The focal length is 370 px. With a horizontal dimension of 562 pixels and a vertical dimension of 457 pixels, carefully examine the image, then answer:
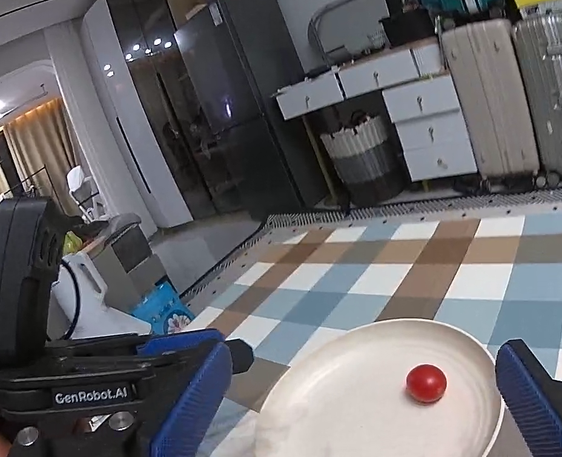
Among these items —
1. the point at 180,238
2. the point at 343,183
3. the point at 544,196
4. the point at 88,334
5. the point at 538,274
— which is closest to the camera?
the point at 538,274

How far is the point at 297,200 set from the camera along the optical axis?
7.533ft

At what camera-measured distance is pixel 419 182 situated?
1888 millimetres

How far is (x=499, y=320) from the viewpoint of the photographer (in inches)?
11.58

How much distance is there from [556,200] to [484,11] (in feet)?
2.870

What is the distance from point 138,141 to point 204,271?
1.549 m

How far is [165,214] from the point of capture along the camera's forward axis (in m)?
3.494

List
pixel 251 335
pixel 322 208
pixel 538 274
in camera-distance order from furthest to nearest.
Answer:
pixel 322 208 > pixel 251 335 > pixel 538 274

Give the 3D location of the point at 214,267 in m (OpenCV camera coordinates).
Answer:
(-0.399, 0.226, 2.186)

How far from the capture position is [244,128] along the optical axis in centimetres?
225.1

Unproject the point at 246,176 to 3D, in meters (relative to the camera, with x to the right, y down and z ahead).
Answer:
(-0.238, -0.347, 2.470)

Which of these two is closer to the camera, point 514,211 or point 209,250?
point 514,211

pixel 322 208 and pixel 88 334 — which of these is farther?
pixel 322 208

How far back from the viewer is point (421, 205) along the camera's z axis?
1717 millimetres

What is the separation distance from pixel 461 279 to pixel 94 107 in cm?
377.5

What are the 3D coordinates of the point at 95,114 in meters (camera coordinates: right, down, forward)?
(-1.904, -1.121, 3.266)

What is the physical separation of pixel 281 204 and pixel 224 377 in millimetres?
2288

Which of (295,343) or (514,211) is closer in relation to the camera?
(295,343)

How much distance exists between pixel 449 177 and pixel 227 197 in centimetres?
169.4

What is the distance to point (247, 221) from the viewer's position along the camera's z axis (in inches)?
107.20

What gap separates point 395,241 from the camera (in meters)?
0.528

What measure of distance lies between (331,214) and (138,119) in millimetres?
2025

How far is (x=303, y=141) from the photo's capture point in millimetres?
2283
